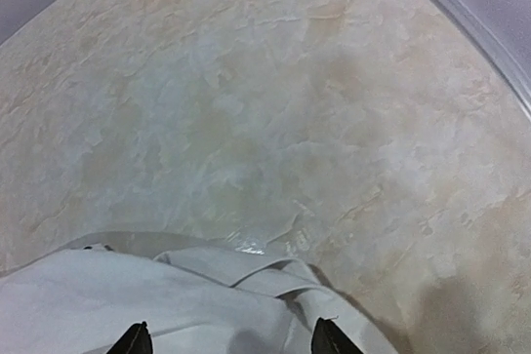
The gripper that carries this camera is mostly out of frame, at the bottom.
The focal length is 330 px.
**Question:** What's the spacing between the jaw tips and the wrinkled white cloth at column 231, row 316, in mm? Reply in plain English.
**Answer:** The wrinkled white cloth at column 231, row 316 is located 82 mm from the end effector's fingertips.

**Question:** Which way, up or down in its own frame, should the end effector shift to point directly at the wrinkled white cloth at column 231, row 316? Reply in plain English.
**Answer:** For pointing at the wrinkled white cloth at column 231, row 316, the required vertical shift in the gripper's frame is down.

